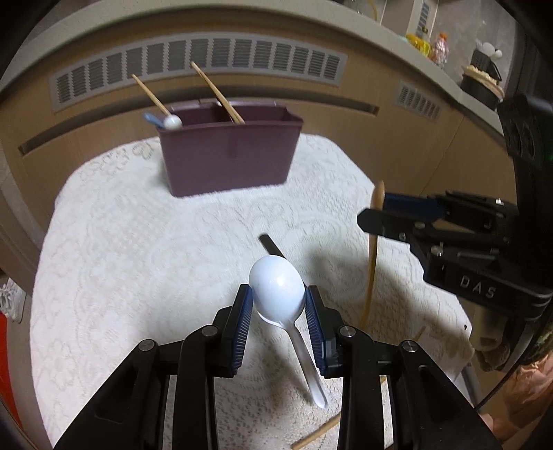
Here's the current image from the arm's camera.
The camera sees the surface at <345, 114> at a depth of 43.0 centimeters.
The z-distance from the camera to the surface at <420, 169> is 70.3 centimeters.
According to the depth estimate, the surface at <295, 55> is 29.0 centimeters from the camera.
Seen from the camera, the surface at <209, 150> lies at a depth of 23.0 centimeters.
